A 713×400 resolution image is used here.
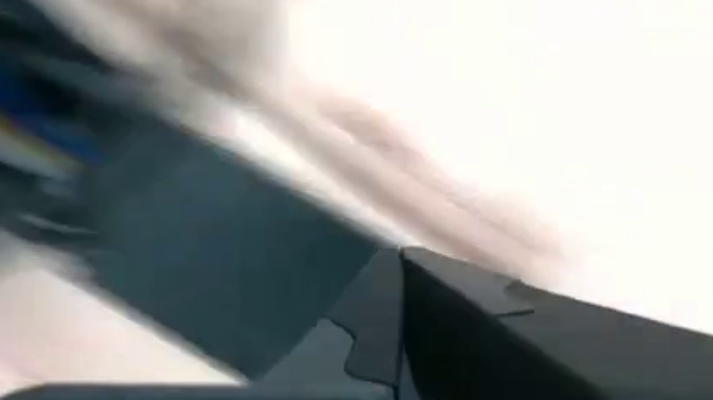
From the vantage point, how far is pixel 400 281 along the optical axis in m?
0.09

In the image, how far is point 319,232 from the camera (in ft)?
0.63

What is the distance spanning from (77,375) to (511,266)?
0.16 meters

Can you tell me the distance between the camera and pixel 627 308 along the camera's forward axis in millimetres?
189

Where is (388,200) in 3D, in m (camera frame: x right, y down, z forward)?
(0.011, 0.000, 0.190)

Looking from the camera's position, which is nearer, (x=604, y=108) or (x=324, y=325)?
(x=324, y=325)

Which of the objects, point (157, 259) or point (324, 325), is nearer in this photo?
point (324, 325)

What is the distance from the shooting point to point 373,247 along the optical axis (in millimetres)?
191

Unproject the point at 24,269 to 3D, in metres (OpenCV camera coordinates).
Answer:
(-0.119, 0.025, 0.195)

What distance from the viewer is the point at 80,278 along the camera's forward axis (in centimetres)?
19.4

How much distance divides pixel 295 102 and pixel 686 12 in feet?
0.45

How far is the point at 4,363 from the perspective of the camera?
0.20 metres

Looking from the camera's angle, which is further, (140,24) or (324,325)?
(140,24)

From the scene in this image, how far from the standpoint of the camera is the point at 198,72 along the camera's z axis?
191mm

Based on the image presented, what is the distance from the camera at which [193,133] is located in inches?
7.54

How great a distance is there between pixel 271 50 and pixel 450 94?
2.52 inches

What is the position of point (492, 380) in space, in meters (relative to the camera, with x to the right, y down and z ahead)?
(0.015, 0.020, 0.063)

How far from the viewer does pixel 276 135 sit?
19.1cm

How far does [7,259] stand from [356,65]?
0.468ft

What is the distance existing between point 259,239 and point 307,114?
4.6cm

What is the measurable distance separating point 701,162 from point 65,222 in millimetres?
219
